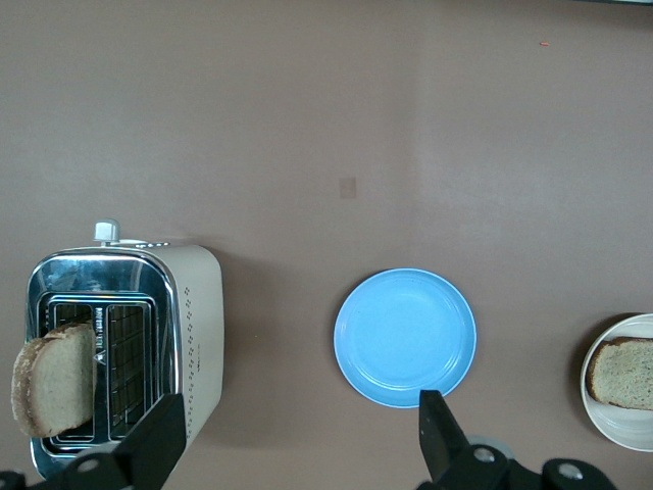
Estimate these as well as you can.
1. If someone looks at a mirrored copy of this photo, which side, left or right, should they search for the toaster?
right
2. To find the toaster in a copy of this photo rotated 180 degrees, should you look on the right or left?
right
